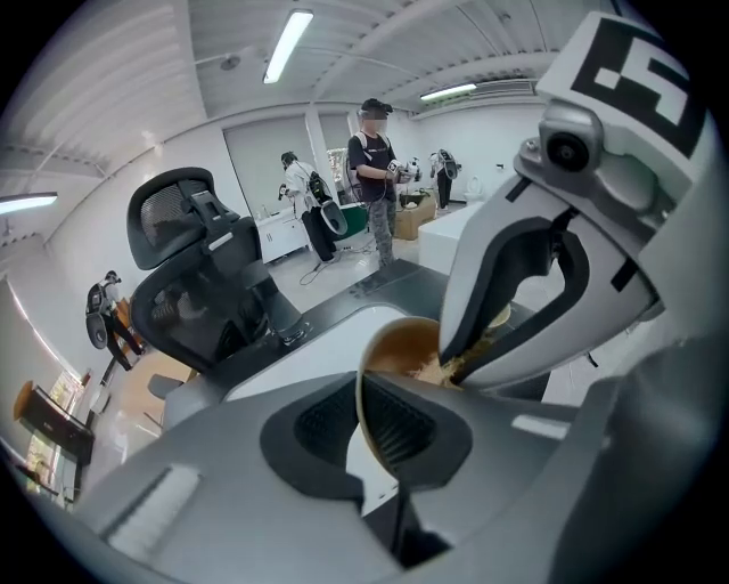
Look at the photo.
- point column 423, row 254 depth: 1.422 meters
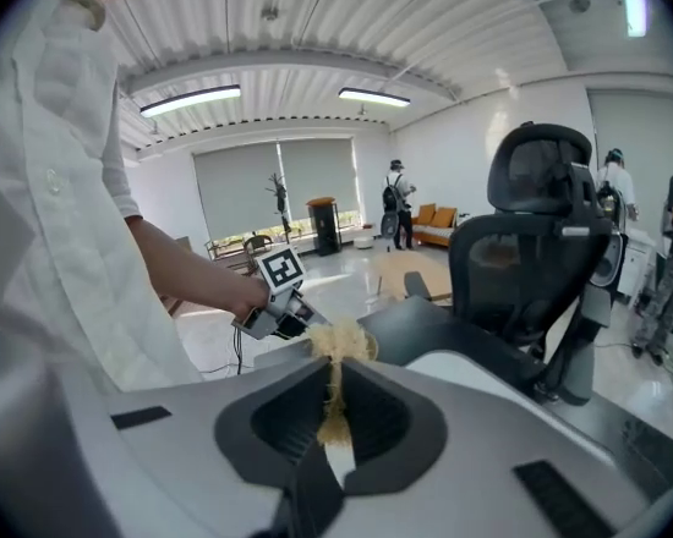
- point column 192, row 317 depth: 2.025 meters
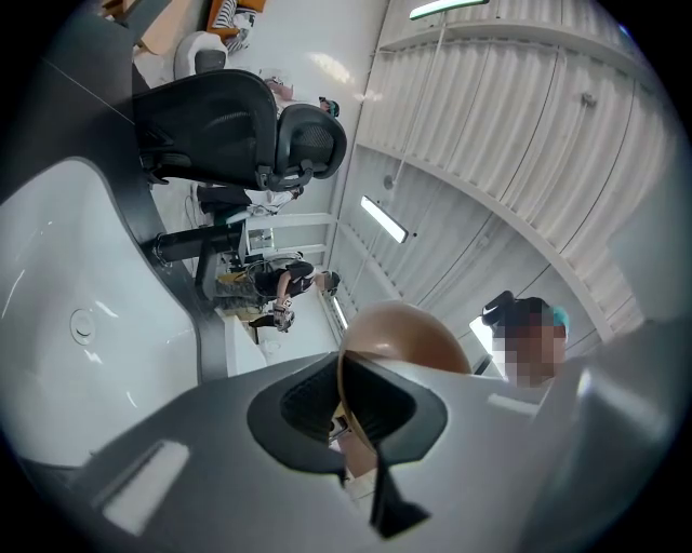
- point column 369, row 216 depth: 3.174 meters
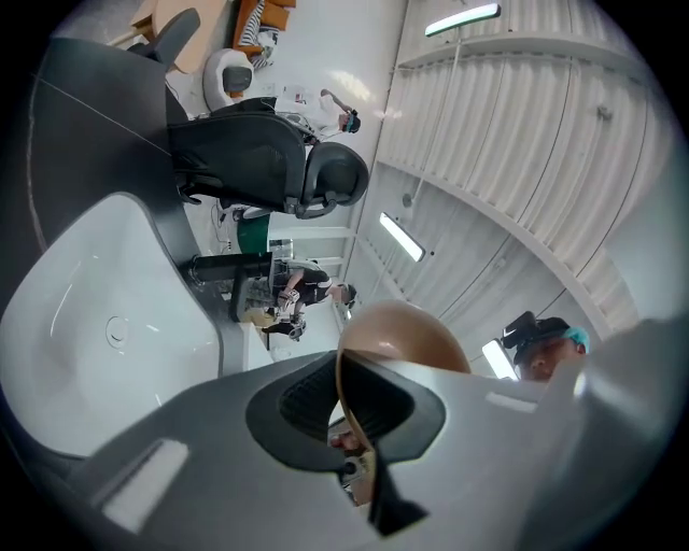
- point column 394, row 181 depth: 2.725 meters
